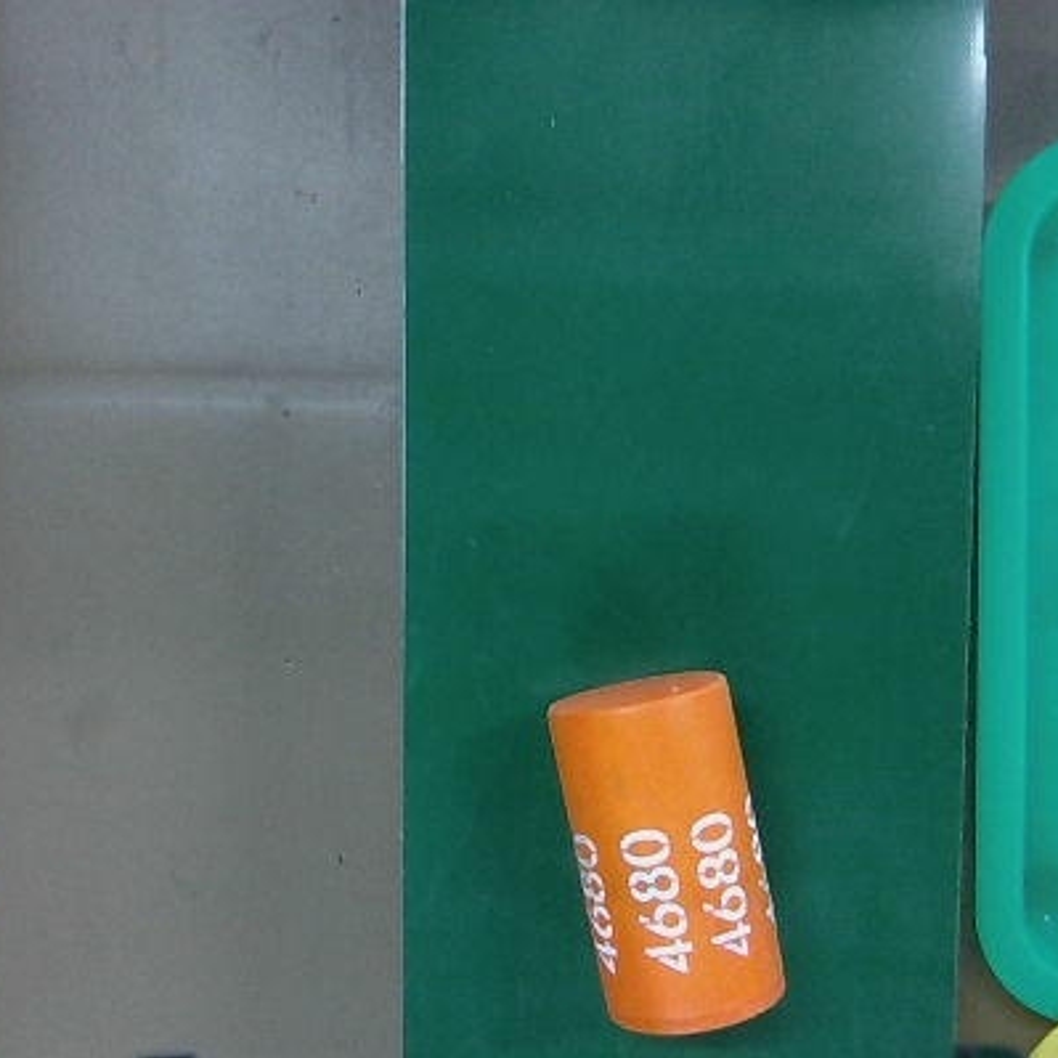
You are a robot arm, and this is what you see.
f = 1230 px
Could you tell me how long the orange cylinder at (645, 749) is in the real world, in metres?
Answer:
0.087m.
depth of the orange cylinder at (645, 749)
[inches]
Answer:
11.5in.
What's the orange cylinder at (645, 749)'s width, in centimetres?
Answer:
4.6cm.
